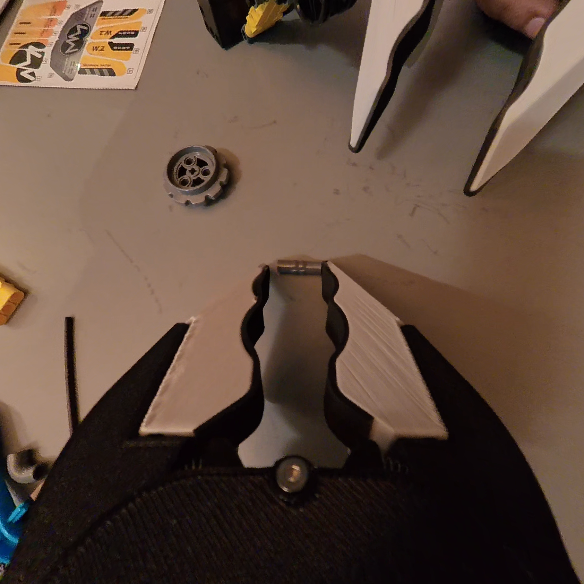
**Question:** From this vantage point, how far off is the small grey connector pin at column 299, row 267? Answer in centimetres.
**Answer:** 15.3 centimetres

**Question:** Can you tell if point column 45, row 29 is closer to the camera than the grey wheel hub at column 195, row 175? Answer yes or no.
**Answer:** no

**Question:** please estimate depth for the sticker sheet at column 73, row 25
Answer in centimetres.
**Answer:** 22.8 centimetres

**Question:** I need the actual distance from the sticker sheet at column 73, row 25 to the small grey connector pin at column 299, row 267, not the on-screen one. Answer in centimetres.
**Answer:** 27.4 centimetres

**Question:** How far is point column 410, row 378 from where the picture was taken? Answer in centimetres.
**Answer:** 7.5 centimetres

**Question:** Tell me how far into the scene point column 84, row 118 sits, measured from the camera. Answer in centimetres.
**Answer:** 20.3 centimetres

